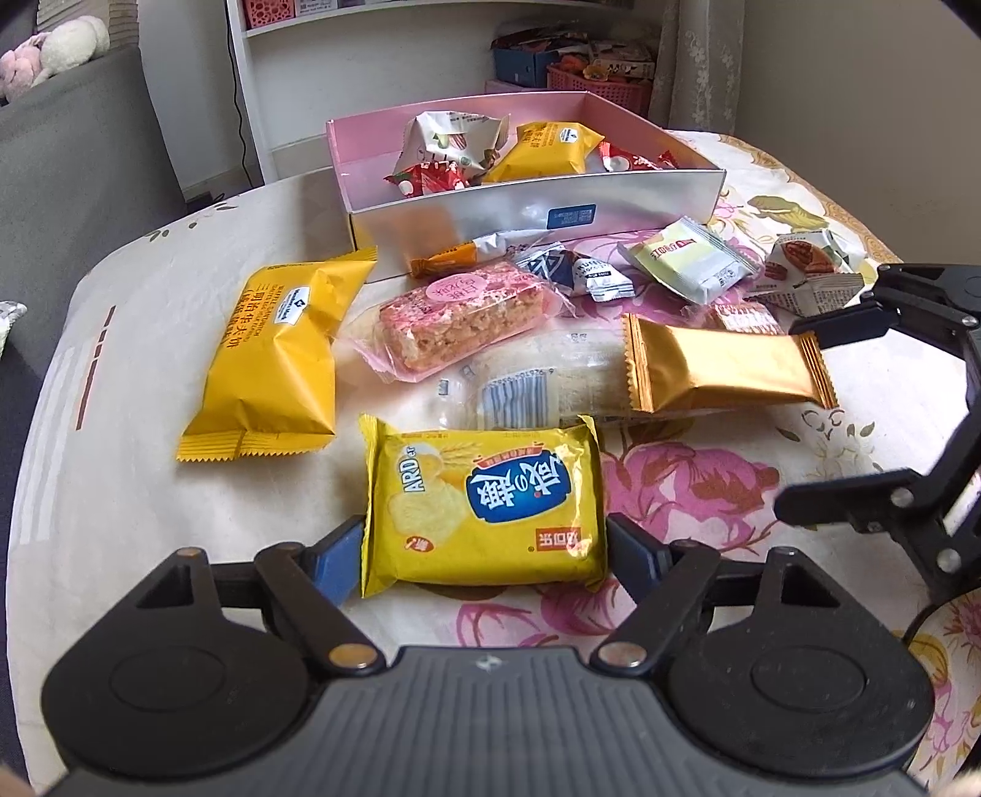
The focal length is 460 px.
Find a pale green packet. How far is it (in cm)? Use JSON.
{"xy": [690, 264], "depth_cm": 23.1}
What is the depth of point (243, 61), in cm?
48.9
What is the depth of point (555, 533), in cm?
14.1
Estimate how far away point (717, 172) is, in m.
0.25
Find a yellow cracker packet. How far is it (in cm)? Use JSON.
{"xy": [482, 506], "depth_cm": 14.4}
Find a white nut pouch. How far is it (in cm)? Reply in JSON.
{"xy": [451, 138], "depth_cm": 27.7}
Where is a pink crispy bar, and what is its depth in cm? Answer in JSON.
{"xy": [463, 322], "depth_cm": 19.0}
